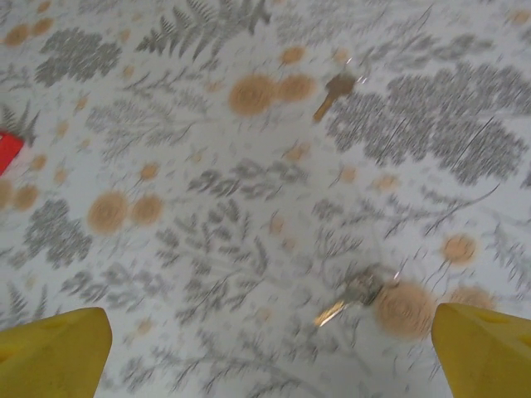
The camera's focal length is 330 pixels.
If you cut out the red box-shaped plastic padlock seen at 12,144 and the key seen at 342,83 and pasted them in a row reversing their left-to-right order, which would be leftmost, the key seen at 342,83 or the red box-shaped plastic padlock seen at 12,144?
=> the key
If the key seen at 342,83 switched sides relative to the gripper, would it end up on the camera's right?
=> no
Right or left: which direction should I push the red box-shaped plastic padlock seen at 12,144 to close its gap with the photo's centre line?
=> right
